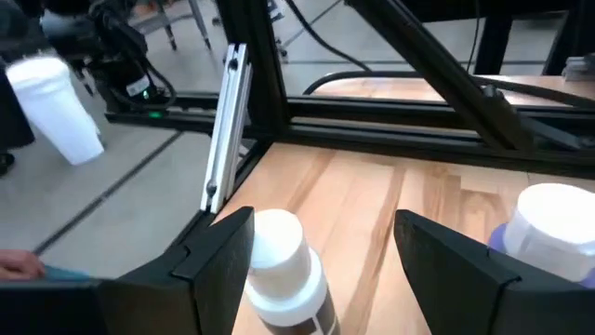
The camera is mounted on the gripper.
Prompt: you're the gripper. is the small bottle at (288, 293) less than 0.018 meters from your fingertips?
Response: nope

